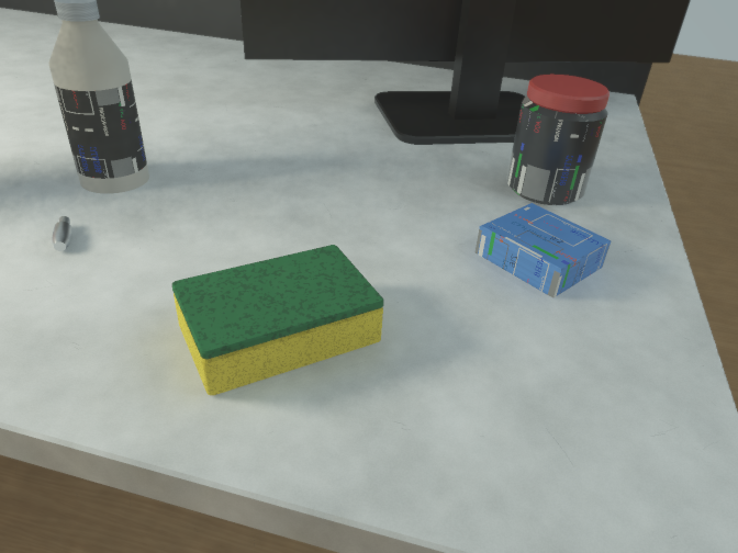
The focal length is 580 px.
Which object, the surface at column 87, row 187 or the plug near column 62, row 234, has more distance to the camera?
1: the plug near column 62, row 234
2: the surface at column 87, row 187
2: the surface at column 87, row 187
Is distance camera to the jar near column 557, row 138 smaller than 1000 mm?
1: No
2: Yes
2: Yes
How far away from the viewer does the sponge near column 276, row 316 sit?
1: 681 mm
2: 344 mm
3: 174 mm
2: 344 mm
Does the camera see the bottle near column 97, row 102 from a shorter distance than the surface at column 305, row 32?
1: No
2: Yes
2: Yes
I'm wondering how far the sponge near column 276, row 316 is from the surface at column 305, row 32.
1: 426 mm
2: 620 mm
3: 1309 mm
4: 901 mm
1: 426 mm
